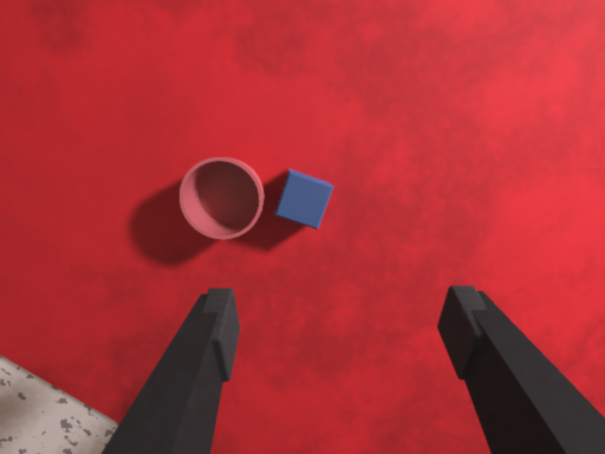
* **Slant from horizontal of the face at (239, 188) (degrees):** 0
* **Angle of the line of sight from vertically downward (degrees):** 13
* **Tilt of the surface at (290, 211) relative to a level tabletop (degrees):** 1
